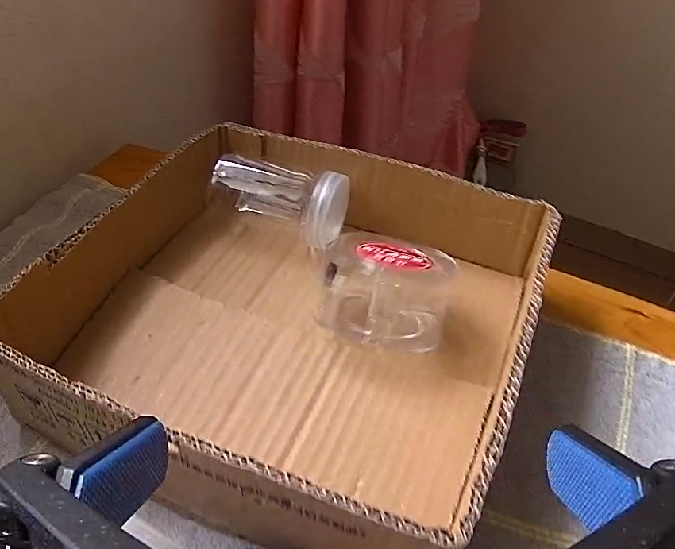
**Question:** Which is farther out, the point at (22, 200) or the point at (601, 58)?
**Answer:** the point at (601, 58)

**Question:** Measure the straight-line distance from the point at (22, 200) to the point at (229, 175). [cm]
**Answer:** roughly 21.9 cm

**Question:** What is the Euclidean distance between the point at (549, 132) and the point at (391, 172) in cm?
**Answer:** roughly 100.1 cm

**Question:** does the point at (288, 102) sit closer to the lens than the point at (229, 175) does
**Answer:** no

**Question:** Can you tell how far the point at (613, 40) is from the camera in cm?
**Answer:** roughly 107.1 cm

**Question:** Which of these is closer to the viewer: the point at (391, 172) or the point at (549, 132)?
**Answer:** the point at (391, 172)

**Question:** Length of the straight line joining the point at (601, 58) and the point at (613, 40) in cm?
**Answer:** roughly 5.0 cm

